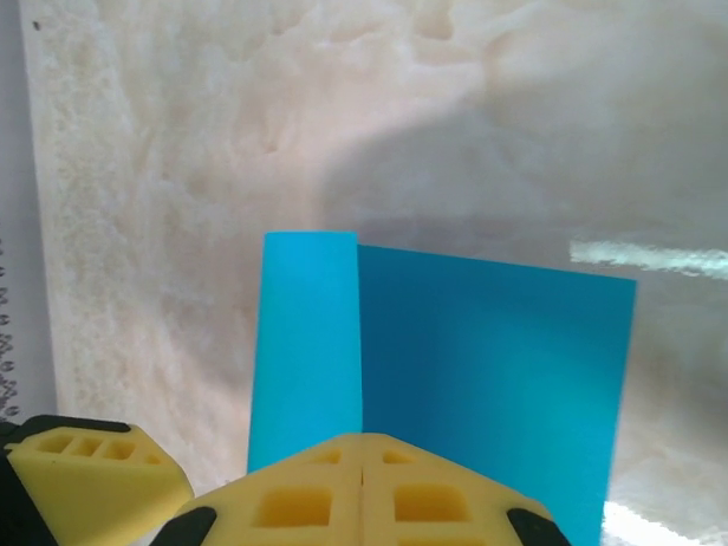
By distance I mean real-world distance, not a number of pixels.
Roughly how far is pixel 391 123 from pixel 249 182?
83mm

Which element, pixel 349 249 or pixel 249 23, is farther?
pixel 249 23

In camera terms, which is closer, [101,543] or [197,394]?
[101,543]

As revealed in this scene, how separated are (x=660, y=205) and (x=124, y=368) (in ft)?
1.196

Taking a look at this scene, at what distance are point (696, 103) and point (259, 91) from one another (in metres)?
0.153

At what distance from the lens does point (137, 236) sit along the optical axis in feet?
1.002

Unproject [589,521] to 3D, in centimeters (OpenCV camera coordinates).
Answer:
(5.3, 5.9, 10.8)

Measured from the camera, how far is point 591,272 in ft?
0.343

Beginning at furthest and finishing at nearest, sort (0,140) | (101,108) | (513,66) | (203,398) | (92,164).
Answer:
(0,140), (92,164), (101,108), (203,398), (513,66)

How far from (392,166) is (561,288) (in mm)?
63

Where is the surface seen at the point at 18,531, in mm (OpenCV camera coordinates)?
(-117, 88, 154)

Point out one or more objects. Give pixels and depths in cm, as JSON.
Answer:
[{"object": "paler folded strip", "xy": [309, 349], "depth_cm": 11.7}]

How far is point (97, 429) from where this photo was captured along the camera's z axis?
6.71 inches

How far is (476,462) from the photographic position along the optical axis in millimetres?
126

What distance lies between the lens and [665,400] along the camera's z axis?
0.096m

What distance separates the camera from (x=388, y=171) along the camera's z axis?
0.145m

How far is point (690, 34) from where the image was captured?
0.088 m

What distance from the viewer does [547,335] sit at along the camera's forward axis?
4.40 inches
